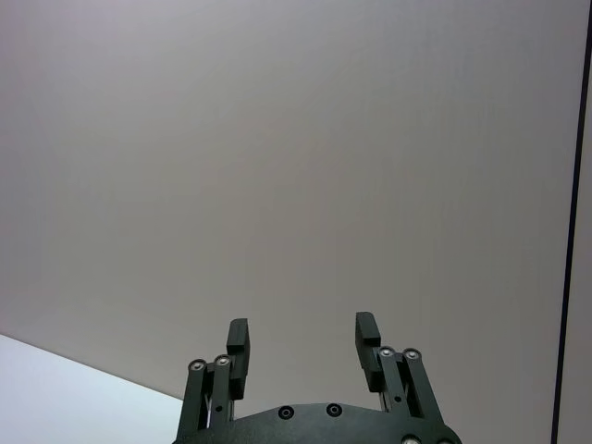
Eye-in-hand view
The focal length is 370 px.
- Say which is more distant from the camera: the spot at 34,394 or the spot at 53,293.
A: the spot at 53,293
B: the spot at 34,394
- A: the spot at 53,293
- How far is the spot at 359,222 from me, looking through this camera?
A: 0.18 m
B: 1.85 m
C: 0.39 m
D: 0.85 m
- C: 0.39 m
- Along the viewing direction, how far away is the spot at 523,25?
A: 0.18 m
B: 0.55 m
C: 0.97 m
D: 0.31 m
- D: 0.31 m
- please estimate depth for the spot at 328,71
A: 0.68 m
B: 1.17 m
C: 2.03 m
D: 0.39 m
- D: 0.39 m
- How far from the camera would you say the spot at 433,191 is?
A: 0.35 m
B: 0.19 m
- A: 0.35 m
